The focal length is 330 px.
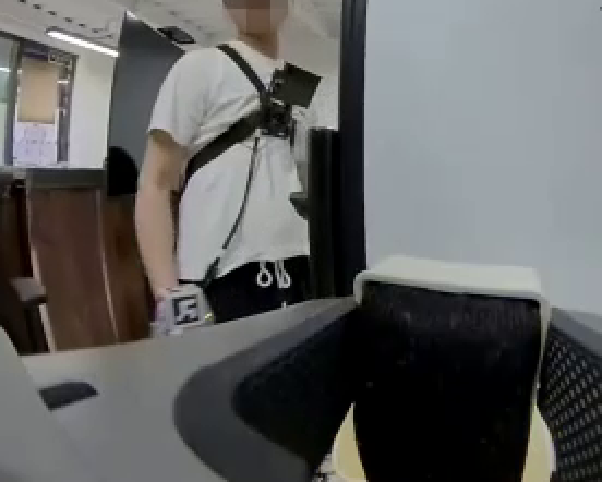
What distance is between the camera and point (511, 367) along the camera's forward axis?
9.1cm

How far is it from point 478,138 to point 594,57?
115mm

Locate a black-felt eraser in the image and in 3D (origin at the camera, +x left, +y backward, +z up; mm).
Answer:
(448,411), at (-43, -105, -60)

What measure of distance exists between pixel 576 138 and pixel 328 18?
3.750 metres

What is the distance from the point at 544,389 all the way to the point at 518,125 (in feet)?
0.594

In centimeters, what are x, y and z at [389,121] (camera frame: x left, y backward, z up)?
(-6.1, -22.8, 8.7)

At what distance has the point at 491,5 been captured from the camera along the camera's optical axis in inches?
6.77

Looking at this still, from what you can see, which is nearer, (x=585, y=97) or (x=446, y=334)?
(x=446, y=334)

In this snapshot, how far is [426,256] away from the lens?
239 mm

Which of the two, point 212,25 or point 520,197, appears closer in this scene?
point 520,197

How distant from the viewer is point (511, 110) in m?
0.187

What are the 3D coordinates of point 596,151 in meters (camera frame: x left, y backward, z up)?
(-0.206, -0.165, 0.052)

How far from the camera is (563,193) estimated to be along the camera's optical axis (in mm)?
184

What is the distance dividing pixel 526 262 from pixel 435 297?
0.163m

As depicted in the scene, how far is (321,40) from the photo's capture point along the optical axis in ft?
10.467

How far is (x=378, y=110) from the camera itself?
23.0 centimetres

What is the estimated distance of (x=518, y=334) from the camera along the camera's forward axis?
0.287 feet
